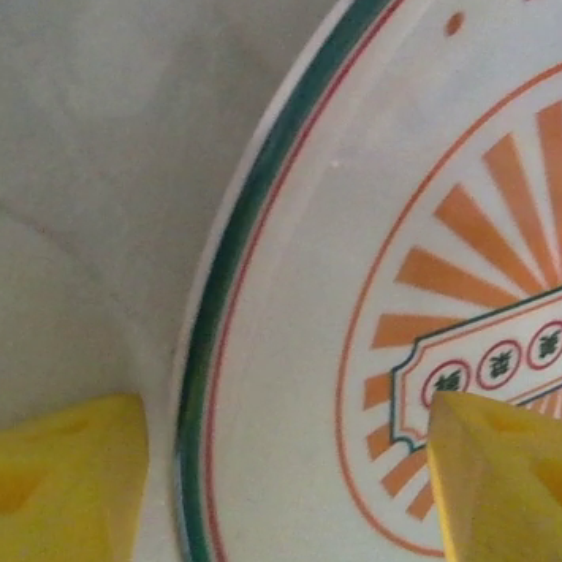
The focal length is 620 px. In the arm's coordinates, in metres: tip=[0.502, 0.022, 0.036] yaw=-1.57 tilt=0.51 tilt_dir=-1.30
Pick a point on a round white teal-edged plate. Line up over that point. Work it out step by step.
Round white teal-edged plate: pixel (515, 189)
Where the gripper would land: (270, 405)
Gap right in the picture ≈ 0.047 m
Gap up in the picture ≈ 0.029 m
Picture right, in the arm's axes = (cos(yaw), sin(yaw)) = (cos(-1.57), sin(-1.57)) = (0.001, -1.000)
Picture up, in the arm's axes = (-sin(yaw), cos(yaw)) = (1.000, 0.001)
Move = gap right × picture right + gap up × picture up = 0.047 × (0.001, -1.000) + 0.029 × (1.000, 0.001) = (0.029, -0.047) m
Target = tip + move = (0.502, 0.022) + (0.029, -0.047) = (0.531, -0.025) m
Length of the move = √(0.029² + (-0.047)²) = 0.055 m
Already lined up (within 0.02 m)? 0.055 ≥ 0.02, so no
